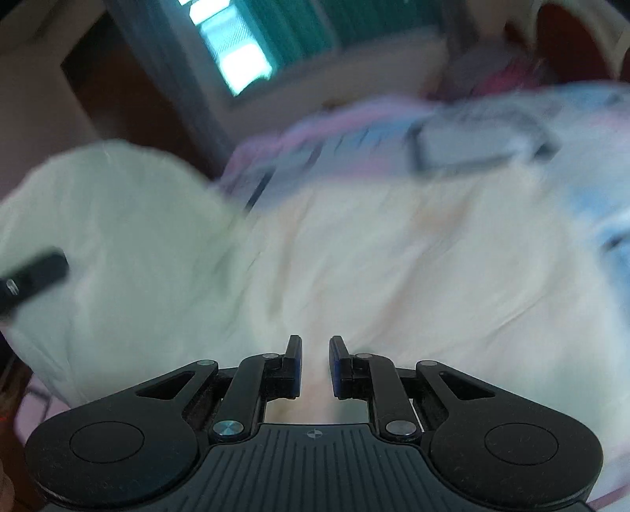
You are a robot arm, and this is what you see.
In the real scene, the point at (x=260, y=171) and the point at (x=189, y=48) are separated by 64.2 in, point to point.
When the point at (x=492, y=474) and the point at (x=260, y=171) are compared by distance to the camera, the closer is the point at (x=492, y=474).
The 3D distance between the point at (x=484, y=75) and the point at (x=492, y=474) comes to 62.2 in.
In the real scene, the point at (x=402, y=497) and the point at (x=167, y=467) are separated by 1.8 in, point to point.
The camera is separated from the point at (x=402, y=497) by 1.5 in.
Along the optical axis, the point at (x=189, y=48) lies beyond the point at (x=167, y=467) by 55.0 in.
In this photo, of the point at (x=225, y=88) and the point at (x=484, y=75), the one closer to the camera is the point at (x=484, y=75).
